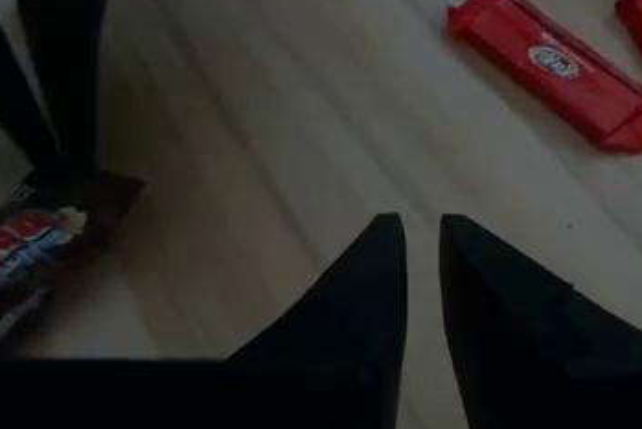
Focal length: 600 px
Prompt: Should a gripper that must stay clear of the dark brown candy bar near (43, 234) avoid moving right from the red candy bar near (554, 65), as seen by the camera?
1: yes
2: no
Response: 2

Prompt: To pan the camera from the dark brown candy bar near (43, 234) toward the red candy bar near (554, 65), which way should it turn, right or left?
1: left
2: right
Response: 2

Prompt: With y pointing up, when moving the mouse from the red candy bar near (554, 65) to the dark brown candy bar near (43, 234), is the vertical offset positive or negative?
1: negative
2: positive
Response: 1

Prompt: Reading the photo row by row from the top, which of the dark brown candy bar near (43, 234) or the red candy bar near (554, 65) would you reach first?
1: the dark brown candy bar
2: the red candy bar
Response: 2

